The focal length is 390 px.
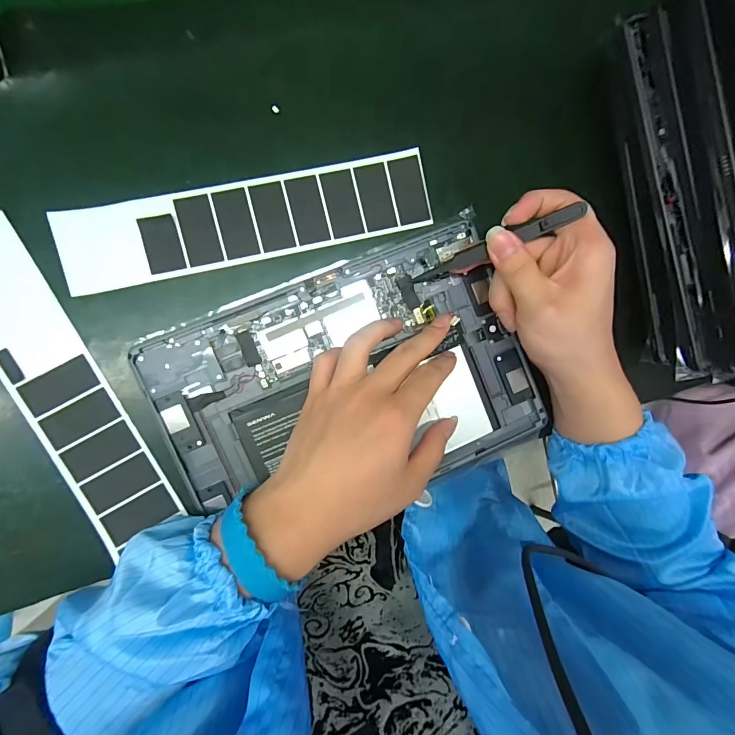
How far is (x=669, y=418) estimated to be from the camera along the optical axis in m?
0.58

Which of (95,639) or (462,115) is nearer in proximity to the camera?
(95,639)

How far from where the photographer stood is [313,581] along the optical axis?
29.2 cm

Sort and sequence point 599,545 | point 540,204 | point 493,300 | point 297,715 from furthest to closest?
point 599,545
point 493,300
point 540,204
point 297,715

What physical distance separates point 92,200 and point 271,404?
0.20 metres

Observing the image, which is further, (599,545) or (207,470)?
(599,545)

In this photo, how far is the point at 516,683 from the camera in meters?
0.18

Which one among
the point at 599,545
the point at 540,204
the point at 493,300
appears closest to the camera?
the point at 540,204

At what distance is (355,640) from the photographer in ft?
0.79

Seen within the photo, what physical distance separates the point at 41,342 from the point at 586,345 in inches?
17.64

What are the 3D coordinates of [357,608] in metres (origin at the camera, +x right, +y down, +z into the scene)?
(-0.006, 0.162, 0.260)

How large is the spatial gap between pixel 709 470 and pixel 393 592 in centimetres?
52.3

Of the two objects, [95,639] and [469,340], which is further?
[469,340]

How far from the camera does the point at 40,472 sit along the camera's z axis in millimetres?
271

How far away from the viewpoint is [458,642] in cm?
18.3

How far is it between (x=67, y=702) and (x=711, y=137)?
47.4 centimetres

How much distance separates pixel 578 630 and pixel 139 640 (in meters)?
0.21

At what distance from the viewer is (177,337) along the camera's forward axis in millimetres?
257

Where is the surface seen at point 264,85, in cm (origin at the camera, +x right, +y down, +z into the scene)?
(-7.6, -20.8, 28.7)

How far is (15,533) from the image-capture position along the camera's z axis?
0.27 meters

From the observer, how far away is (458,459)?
0.29 metres

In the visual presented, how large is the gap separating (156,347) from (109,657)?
16.7cm

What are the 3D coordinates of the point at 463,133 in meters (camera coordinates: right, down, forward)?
(0.077, -0.188, 0.312)
